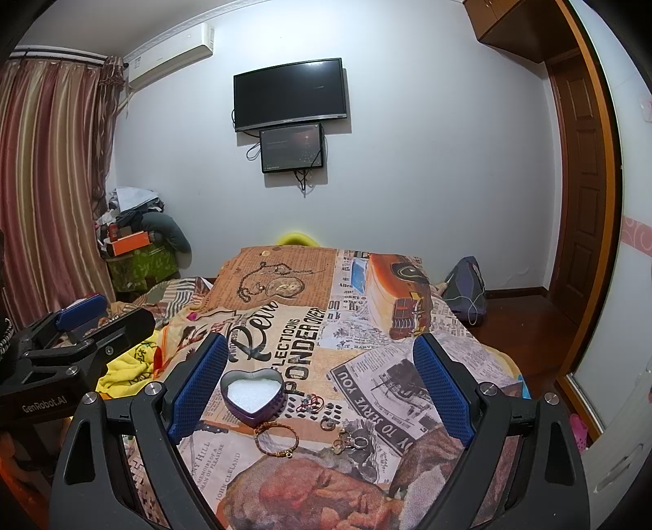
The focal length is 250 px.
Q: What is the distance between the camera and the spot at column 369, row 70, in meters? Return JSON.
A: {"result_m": 1.23}
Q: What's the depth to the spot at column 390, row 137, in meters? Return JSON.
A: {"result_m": 1.38}
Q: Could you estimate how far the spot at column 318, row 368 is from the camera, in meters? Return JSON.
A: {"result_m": 0.41}
